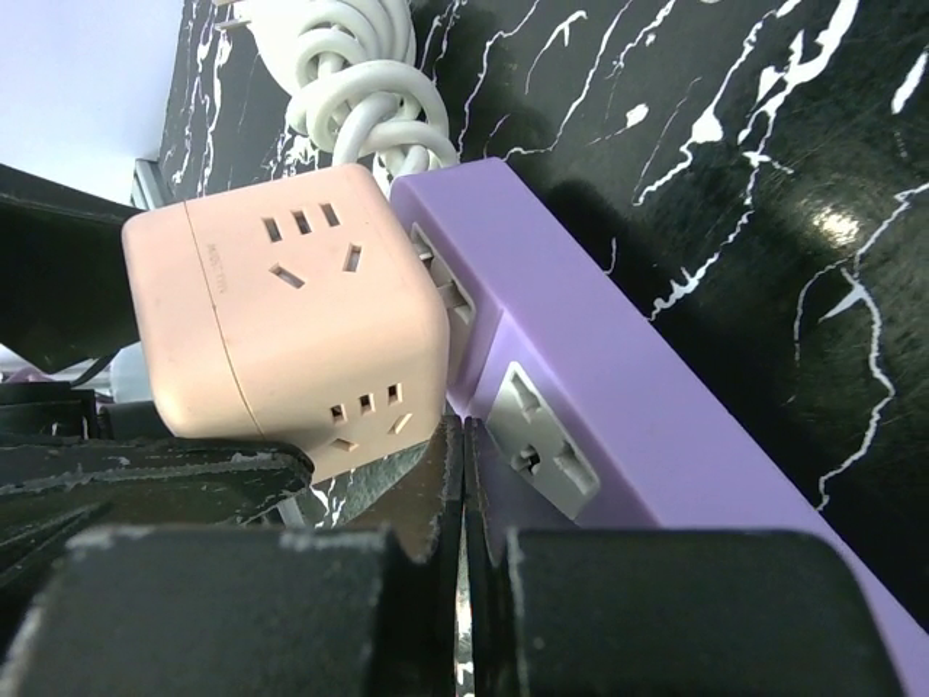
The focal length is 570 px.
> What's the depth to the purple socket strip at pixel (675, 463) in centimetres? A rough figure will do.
10 cm.
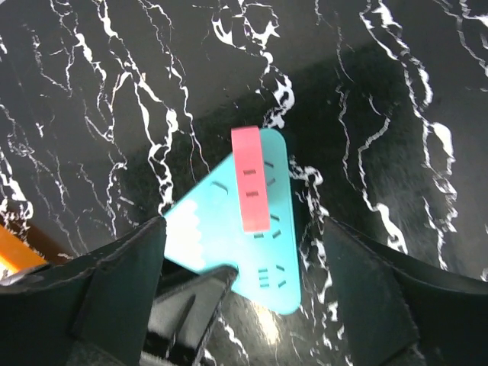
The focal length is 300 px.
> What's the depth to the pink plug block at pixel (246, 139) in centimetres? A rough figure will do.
17 cm.
